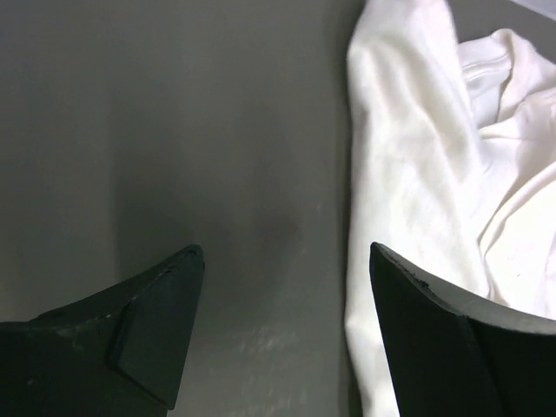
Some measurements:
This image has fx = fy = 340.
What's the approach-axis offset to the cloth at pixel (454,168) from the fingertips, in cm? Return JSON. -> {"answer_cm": 5.9}
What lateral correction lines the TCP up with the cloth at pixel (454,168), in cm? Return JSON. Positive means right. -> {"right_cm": 9.6}
